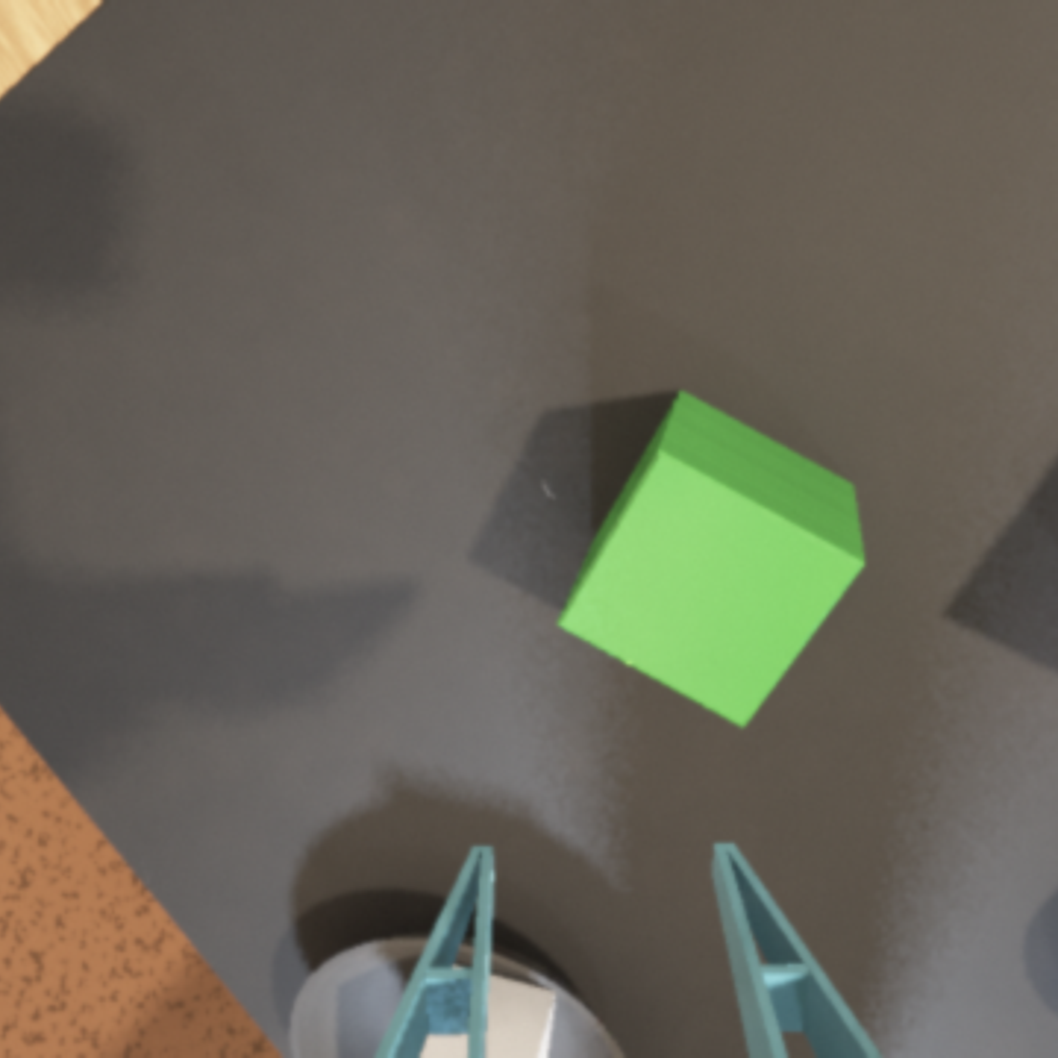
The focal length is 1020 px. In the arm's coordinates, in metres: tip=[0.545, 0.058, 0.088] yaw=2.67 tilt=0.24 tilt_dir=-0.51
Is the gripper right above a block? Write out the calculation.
Block: at (715, 559)
Spot straight below the gripper: (662, 621)
Error right in the image ≈ 0.011 m
Error up in the image ≈ 0.017 m
Image right, in the arm's axes = (cos(yaw), sin(yaw)) = (cos(2.67), sin(2.67)) = (-0.891, 0.454)
Image up, in the arm's axes = (-sin(yaw), cos(yaw)) = (-0.454, -0.891)
Move = error right × image right + error up × image up = 0.011 × (-0.891, 0.454) + 0.017 × (-0.454, -0.891) = (-0.018, -0.010) m
New position = tip + move = (0.545, 0.058) + (-0.018, -0.010) = (0.527, 0.048) m
Length of the move = √((-0.018)² + (-0.010)²) = 0.021 m
Lined up (within 0.02 m)? 0.021 ≥ 0.02, so no
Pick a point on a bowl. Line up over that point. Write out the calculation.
Bowl: at (374, 985)
Spot straight below the gripper: (662, 621)
Error right in the image ≈ -0.102 m
Error up in the image ≈ -0.181 m
Image right, in the arm's axes = (cos(yaw), sin(yaw)) = (cos(2.67), sin(2.67)) = (-0.891, 0.454)
Image up, in the arm's axes = (-sin(yaw), cos(yaw)) = (-0.454, -0.891)
Move = error right × image right + error up × image up = -0.102 × (-0.891, 0.454) + (-0.181) × (-0.454, -0.891) = (0.173, 0.115) m
New position = tip + move = (0.545, 0.058) + (0.173, 0.115) = (0.718, 0.173) m
Length of the move = √(0.173² + 0.115²) = 0.208 m
Lined up to begin with (within 0.02 m)? 0.208 ≥ 0.02, so no
